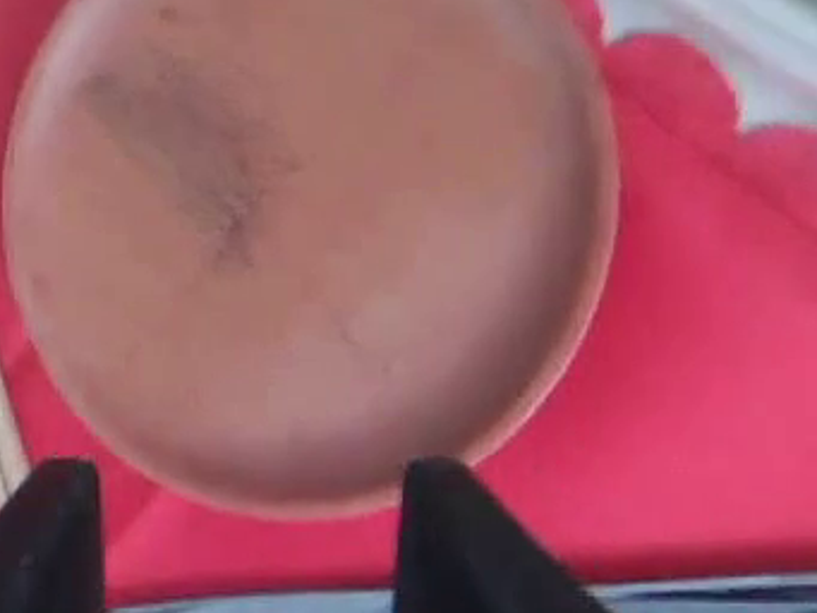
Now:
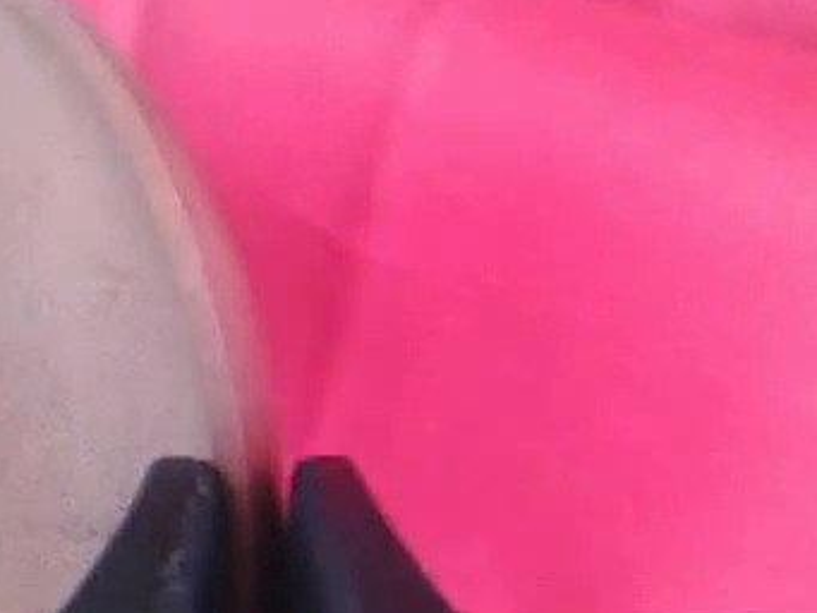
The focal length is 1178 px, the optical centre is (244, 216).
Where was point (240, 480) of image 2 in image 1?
on the gripper
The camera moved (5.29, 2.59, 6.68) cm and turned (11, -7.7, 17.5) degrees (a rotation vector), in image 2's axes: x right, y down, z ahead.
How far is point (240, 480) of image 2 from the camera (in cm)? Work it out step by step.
In image 1: it moves with the camera, so can't triangulate
Depth ≈ 11.3 cm
